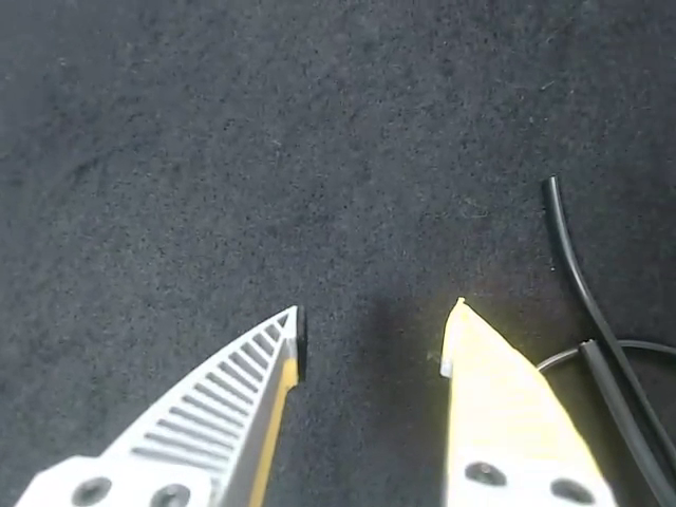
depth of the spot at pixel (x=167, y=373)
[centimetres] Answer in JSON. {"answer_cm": 16.1}
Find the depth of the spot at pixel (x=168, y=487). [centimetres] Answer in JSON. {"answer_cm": 7.2}
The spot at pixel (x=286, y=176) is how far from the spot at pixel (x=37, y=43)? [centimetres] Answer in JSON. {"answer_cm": 10.4}
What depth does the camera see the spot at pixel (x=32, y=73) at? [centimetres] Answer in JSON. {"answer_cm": 17.3}
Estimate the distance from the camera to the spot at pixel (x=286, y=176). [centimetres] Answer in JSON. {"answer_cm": 16.2}
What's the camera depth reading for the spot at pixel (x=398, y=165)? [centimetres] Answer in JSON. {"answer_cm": 15.9}
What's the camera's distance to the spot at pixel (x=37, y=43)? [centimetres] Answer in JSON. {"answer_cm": 17.3}
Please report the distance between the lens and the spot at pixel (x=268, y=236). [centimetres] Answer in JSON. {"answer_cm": 16.1}
